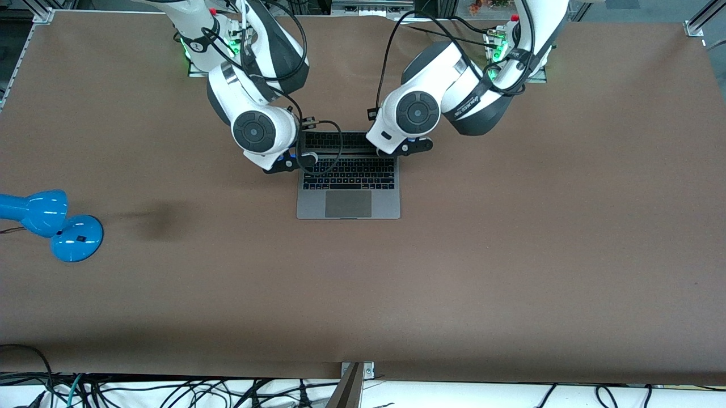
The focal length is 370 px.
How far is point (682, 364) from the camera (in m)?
0.969
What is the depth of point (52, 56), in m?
1.280
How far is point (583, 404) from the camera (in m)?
0.945
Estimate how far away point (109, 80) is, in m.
1.250
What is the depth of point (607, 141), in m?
1.175
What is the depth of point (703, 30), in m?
1.325
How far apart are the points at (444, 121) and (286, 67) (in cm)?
70.7
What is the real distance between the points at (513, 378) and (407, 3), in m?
2.050
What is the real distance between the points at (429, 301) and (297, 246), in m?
0.402
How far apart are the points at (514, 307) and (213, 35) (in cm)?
120.7
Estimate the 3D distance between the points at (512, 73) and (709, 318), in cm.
96.1
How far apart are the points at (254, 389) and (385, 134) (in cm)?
70.8
